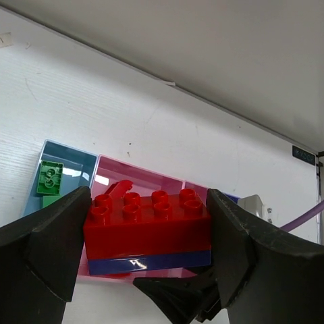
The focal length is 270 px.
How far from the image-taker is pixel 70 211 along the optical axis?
113 mm

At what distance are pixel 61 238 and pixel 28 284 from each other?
0.027m

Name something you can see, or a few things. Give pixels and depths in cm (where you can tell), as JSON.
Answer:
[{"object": "worktop", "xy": [28, 115], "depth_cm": 40.5}, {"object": "red brick", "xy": [146, 216], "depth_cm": 13.5}, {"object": "green brick", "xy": [50, 177], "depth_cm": 38.4}, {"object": "light-blue bin", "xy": [72, 158], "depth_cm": 40.5}, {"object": "bins", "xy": [96, 172]}, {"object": "pink bin", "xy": [156, 179], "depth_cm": 45.7}]

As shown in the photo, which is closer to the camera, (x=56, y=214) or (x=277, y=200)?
(x=56, y=214)

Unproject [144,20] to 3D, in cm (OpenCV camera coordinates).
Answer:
(-2.7, -22.4, 42.0)

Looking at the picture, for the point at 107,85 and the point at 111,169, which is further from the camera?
the point at 107,85

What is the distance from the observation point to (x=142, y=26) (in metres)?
0.431

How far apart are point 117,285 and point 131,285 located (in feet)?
0.089

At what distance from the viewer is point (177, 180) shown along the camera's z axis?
44.0 cm

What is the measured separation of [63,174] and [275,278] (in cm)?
39.2

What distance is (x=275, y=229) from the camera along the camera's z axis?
88 millimetres

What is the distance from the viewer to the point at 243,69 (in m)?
0.502

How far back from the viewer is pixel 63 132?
0.429m

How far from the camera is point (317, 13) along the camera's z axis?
36.8 cm

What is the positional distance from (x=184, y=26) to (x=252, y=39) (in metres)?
0.112

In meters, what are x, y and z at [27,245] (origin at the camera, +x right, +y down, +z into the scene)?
(-0.040, 0.025, 0.077)

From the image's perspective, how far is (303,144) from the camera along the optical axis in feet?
2.558

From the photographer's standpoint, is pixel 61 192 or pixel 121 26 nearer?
pixel 61 192
